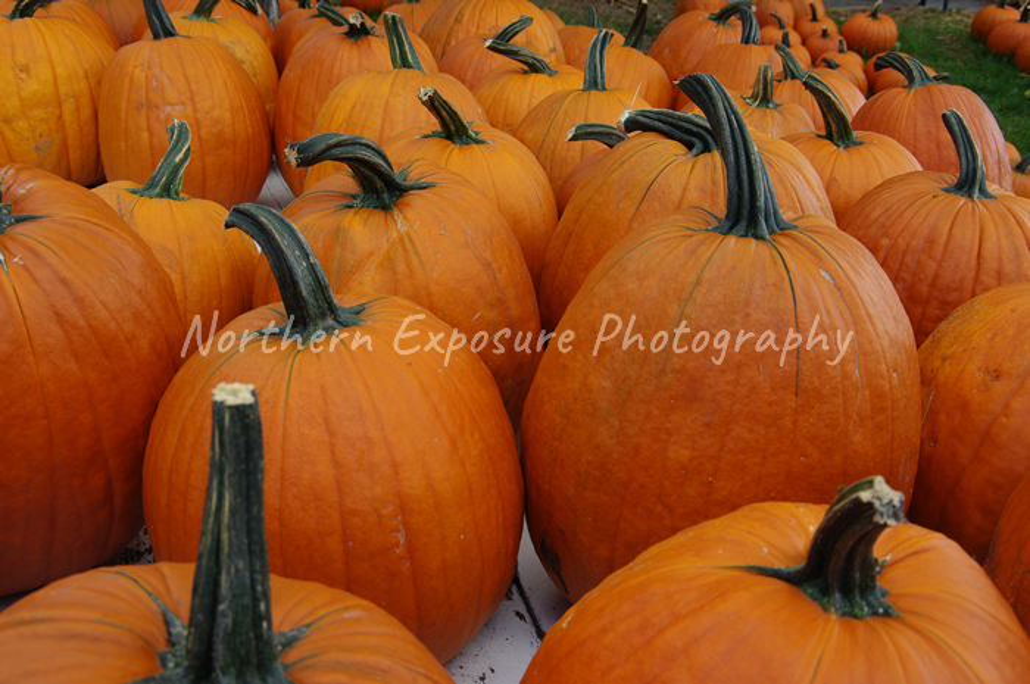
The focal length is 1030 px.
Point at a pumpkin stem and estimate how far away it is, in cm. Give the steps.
Position in the image: (737, 164)
Endpoints: (704, 74), (765, 239)
Size in pixels = √((765 - 704)² + (239 - 74)²) = 176 px
Physical size ≈ 13.6 cm
Distance = focal length × physical size / size in pixels = 1030 × 13.6 / 176 = 79.6 cm
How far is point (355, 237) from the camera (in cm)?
91.4
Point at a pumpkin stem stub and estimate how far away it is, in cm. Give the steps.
Position in the image: (848, 552)
Endpoints: (823, 608), (882, 478)
Size in pixels = √((882 - 823)² + (608 - 478)²) = 143 px
Physical size ≈ 7.8 cm
Distance = focal length × physical size / size in pixels = 1030 × 7.8 / 143 = 56.2 cm
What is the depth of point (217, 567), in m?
0.509
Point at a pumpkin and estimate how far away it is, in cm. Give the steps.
Position in the image: (707, 387)
Endpoints: (534, 546), (857, 241)
Size in pixels = √((857 - 534)² + (546 - 241)²) = 444 px
Physical size ≈ 32.6 cm
Distance = focal length × physical size / size in pixels = 1030 × 32.6 / 444 = 75.6 cm
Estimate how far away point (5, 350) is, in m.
0.761
